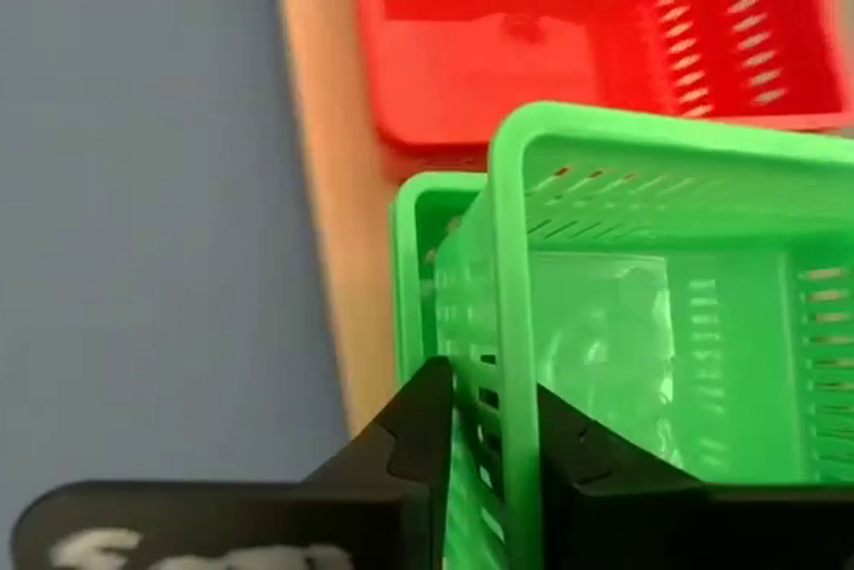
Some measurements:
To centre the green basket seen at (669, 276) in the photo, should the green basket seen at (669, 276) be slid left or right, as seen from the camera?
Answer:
Left.
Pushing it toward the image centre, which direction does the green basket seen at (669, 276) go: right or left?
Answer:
Left.
